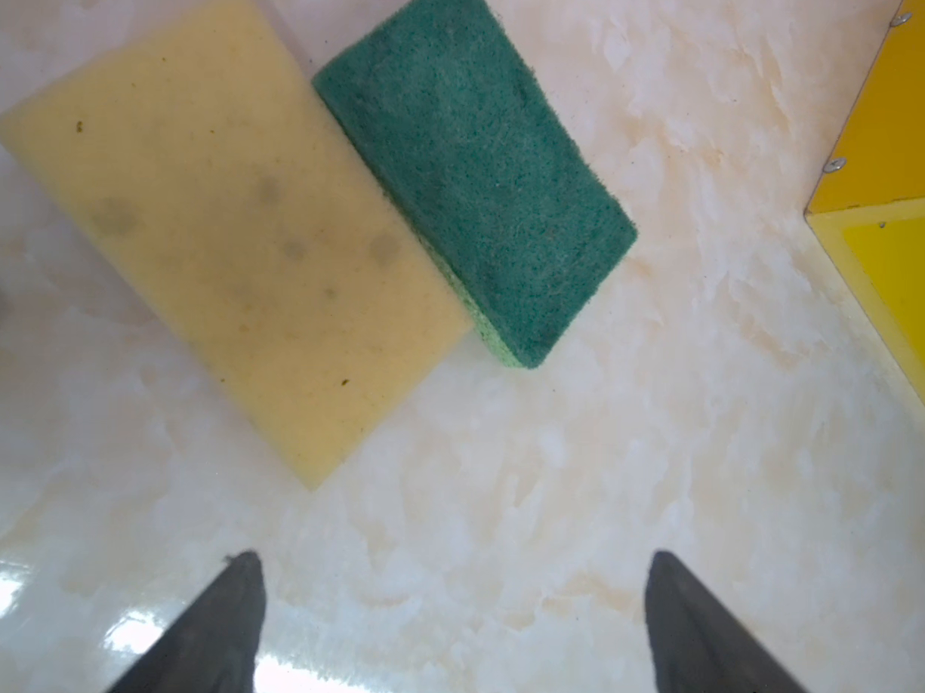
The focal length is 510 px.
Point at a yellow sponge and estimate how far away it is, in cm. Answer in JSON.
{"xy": [185, 146], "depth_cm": 13.1}
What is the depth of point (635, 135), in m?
0.23
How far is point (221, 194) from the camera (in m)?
0.14
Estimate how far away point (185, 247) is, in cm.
13.1
